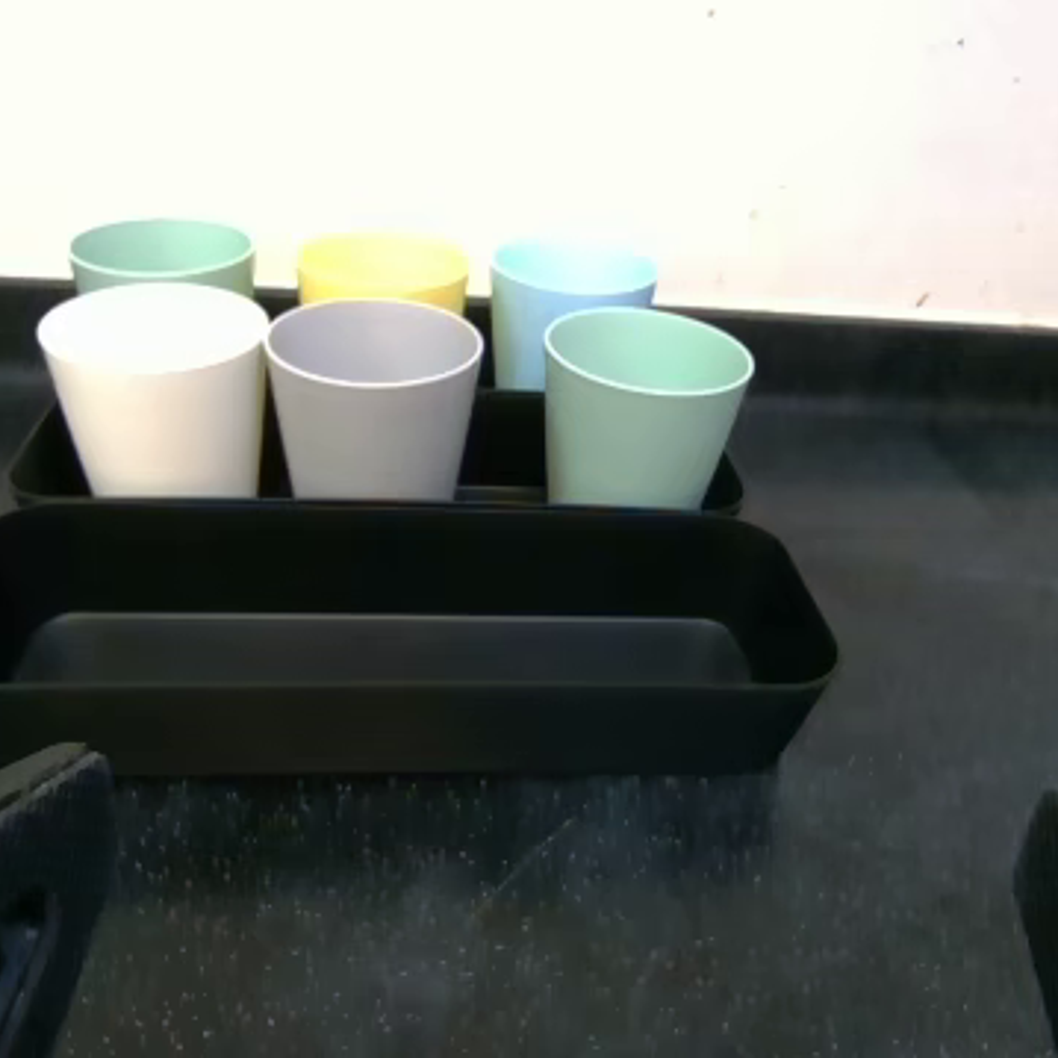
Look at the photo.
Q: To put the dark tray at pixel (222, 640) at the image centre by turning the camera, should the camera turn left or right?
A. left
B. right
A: A
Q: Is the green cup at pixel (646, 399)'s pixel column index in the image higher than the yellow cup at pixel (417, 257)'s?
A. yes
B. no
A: A
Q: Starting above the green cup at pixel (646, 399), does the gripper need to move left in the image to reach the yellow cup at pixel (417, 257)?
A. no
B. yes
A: B
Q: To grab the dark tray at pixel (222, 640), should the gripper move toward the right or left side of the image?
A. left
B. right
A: A
